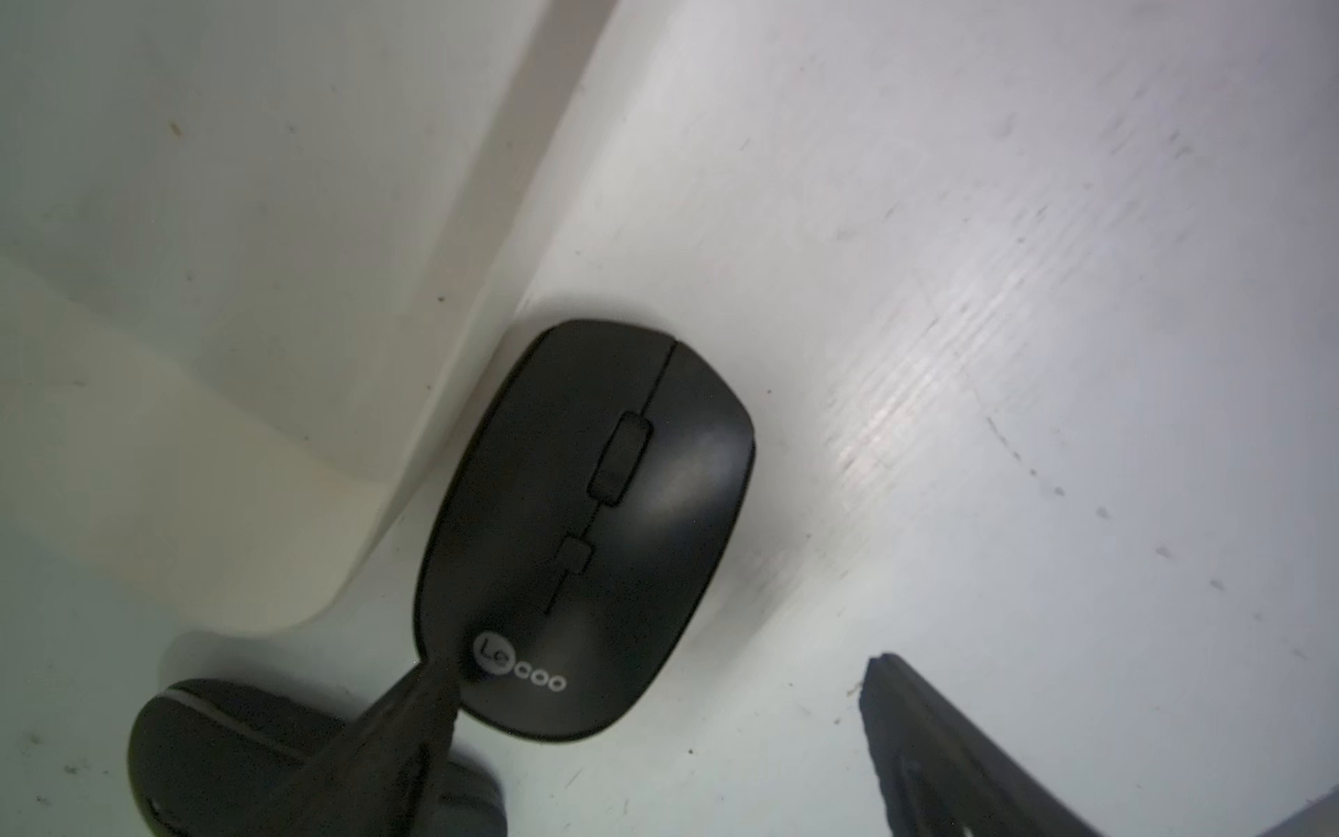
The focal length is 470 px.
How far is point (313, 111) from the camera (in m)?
0.098
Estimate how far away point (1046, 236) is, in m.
0.096
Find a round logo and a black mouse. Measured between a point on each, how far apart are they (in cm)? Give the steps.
Round logo: at (495, 655), depth ≈ 10.3 cm
Black mouse: at (593, 501), depth ≈ 9.9 cm
Difference in the image plane ≈ 3.9 cm
Depth difference = 10.3 − 9.9 = 0.4 cm
Total distance = √(difference in the image plane² + depth difference²) = √(3.9² + 0.4²) = 3.9 cm
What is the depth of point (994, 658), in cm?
12.3
